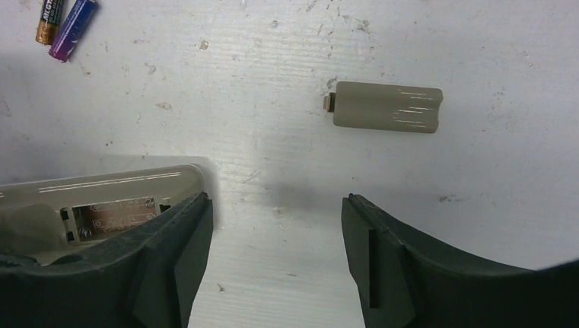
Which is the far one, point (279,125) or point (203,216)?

point (279,125)

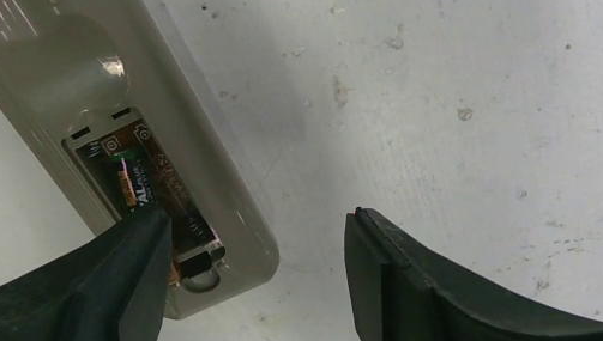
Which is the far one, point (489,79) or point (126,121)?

point (489,79)

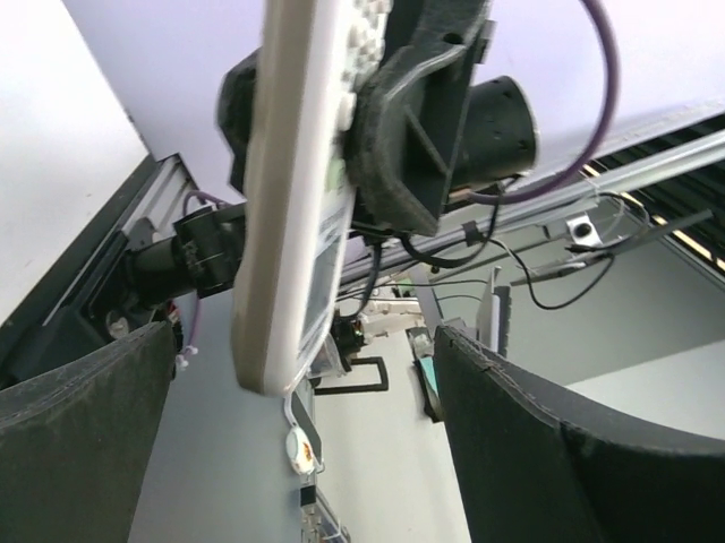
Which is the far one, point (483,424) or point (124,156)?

point (124,156)

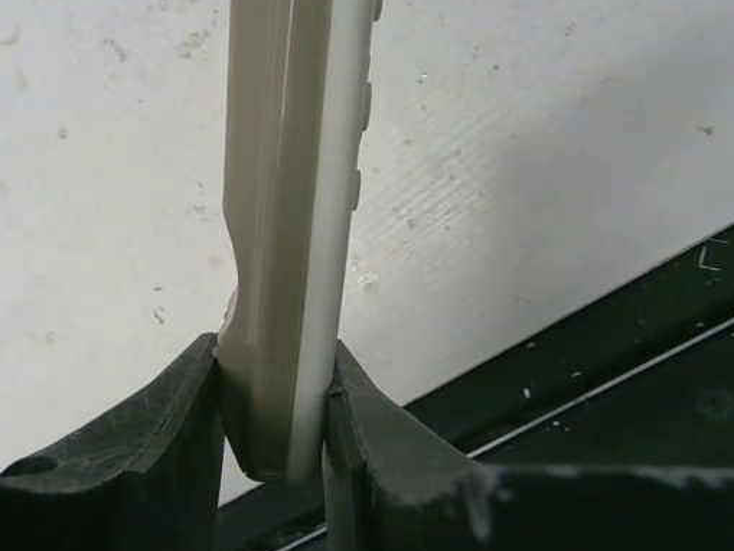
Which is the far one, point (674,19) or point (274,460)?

point (674,19)

